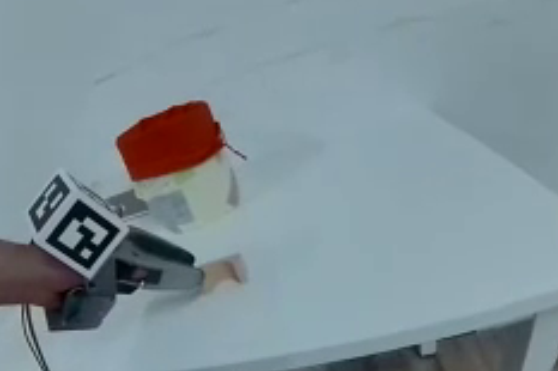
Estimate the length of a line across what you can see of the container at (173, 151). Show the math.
Real span ≈ 16.7 cm
Edges: (136, 187), (227, 150)
Apparent span = √((227 − 136)² + (187 − 150)²) = 98 px
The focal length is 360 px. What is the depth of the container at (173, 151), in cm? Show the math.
Distance from the camera = focal length × real span ÷ apparent span = 360 × 16.7 ÷ 98 = 61.3 cm
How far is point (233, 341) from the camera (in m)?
0.364
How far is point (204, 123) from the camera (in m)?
0.576
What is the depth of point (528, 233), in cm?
33.4
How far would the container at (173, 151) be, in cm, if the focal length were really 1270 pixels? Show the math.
Distance from the camera = focal length × real span ÷ apparent span = 1270 × 16.7 ÷ 98 = 216.4 cm
